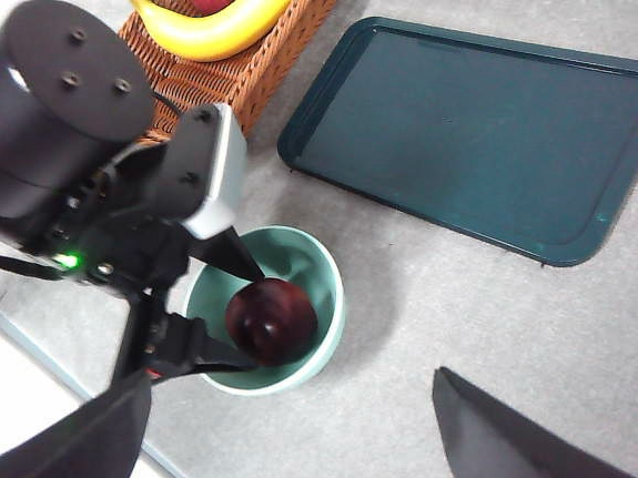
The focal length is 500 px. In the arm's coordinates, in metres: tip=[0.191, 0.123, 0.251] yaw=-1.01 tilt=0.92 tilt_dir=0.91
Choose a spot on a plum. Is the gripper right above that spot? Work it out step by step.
Plum: at (271, 319)
Going straight down, the gripper lands at: (441, 470)
Error right in the picture ≈ -0.087 m
Error up in the picture ≈ 0.087 m
Picture right, in the arm's axes = (cos(yaw), sin(yaw)) = (cos(-1.01), sin(-1.01)) = (0.532, -0.847)
Picture up, in the arm's axes = (-sin(yaw), cos(yaw)) = (0.847, 0.532)
Move = error right × picture right + error up × picture up = -0.087 × (0.532, -0.847) + 0.087 × (0.847, 0.532) = (0.027, 0.120) m
New position = tip + move = (0.191, 0.123) + (0.027, 0.120) = (0.218, 0.243) m
Length of the move = √(0.027² + 0.120²) = 0.123 m
Lined up (within 0.02 m)? 0.123 ≥ 0.02, so no
